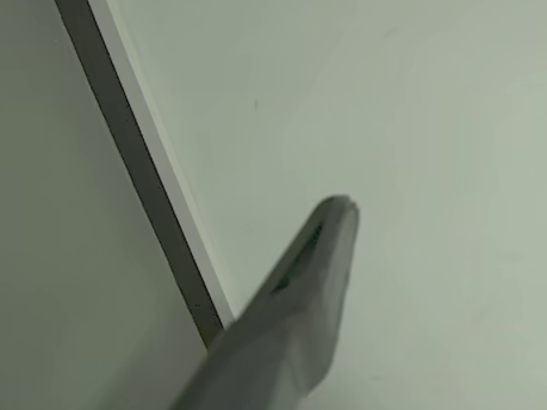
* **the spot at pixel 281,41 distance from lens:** 671 millimeters
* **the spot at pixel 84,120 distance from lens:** 781 millimeters
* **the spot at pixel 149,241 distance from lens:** 883 millimeters
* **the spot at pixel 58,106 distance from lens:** 746 millimeters
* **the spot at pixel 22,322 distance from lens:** 694 millimeters
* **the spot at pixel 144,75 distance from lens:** 758 millimeters
